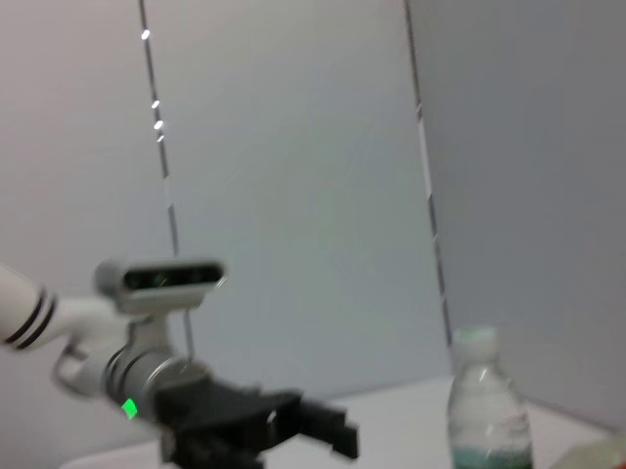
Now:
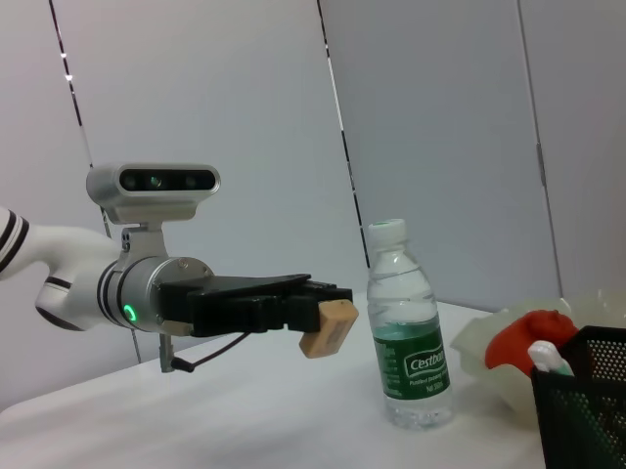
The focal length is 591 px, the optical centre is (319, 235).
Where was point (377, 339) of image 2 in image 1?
[455, 463]
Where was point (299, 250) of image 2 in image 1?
[375, 320]
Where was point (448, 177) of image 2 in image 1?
[546, 261]
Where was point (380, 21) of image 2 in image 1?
[479, 88]
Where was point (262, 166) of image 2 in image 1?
[342, 230]
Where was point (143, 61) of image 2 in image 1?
[231, 119]
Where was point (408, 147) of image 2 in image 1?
[501, 222]
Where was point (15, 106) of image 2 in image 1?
[104, 160]
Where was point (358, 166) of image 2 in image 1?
[444, 236]
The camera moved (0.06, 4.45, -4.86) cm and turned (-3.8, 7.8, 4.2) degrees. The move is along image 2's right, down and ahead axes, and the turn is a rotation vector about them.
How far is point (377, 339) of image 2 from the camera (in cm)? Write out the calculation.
In image 1: (455, 463)
Lens distortion: small
Without the rotation = (455, 463) rotated by (3.8, -7.8, -4.2) degrees = (384, 407)
Disparity in y = 407 - 339 = 68 px
Pixels from centre = 407 - 235 = 172 px
Depth = (focal length * move down - pixels from centre * move ahead) / disparity = (591 * 4.45 - 172 * (-4.86)) / 68 = (2629.95 - (-835.92)) / 68 = 3465.87 / 68 = 51.0 cm
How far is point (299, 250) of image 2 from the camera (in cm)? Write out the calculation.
In image 1: (375, 320)
Lens distortion: small
Without the rotation = (375, 320) rotated by (3.8, -7.8, -4.2) degrees = (299, 279)
Disparity in y = 279 - 250 = 29 px
Pixels from centre = 279 - 235 = 44 px
Depth = (focal length * move down - pixels from centre * move ahead) / disparity = (591 * 4.45 - 44 * (-4.86)) / 29 = (2629.95 - (-213.84)) / 29 = 2843.79 / 29 = 98.1 cm
